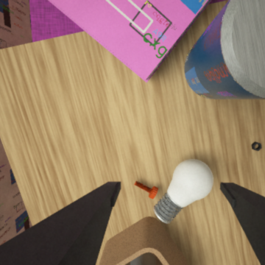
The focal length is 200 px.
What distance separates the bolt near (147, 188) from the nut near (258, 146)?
About 141 mm

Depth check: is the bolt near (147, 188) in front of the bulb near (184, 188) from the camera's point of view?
No

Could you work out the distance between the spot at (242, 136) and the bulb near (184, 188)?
About 96 mm

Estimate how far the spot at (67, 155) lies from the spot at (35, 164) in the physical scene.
About 39 mm

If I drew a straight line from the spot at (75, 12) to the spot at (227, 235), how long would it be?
About 298 mm

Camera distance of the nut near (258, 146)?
About 213 mm

